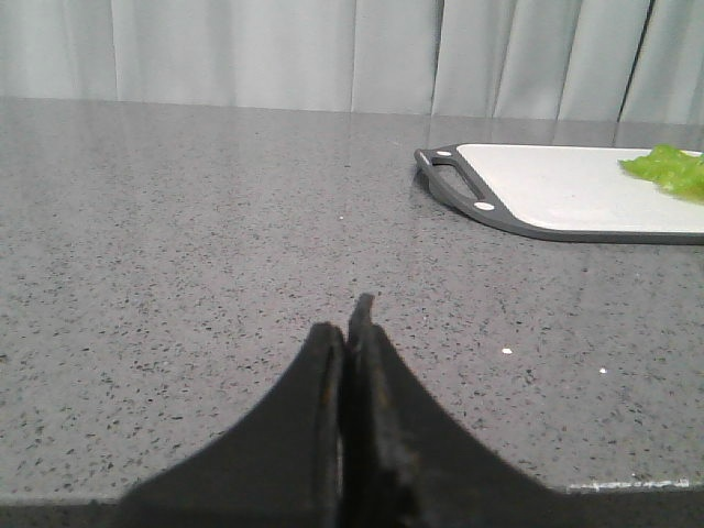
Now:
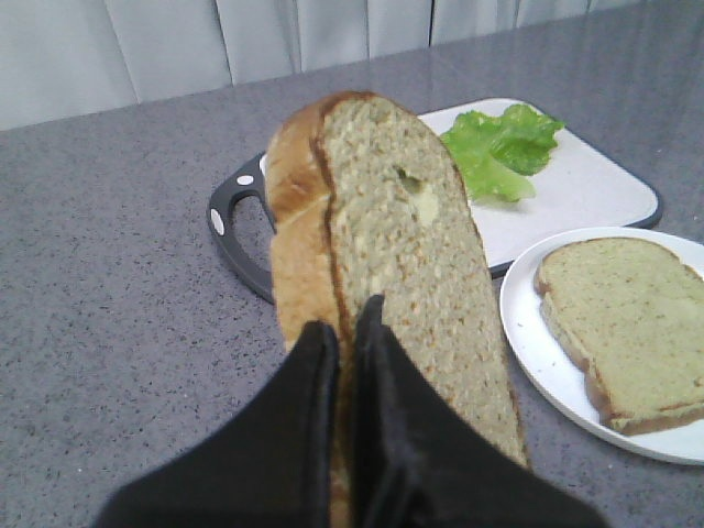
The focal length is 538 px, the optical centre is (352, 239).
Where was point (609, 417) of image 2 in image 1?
out of view
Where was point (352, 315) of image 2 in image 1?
out of view
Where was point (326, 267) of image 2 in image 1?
out of view
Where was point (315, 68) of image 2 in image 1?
[506, 117]
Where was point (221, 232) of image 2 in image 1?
[429, 164]
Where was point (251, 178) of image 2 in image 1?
[449, 153]
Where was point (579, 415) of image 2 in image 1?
out of view
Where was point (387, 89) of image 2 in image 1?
[576, 137]
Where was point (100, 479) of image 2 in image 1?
[313, 268]
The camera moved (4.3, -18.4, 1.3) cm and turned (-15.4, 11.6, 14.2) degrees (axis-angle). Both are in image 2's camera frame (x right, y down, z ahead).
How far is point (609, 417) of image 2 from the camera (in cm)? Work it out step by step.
Match in image 1: out of view, so can't triangulate
Estimated depth ~ 28.5 cm
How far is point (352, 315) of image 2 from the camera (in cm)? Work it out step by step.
Match in image 1: out of view, so can't triangulate
Estimated depth ~ 12.0 cm
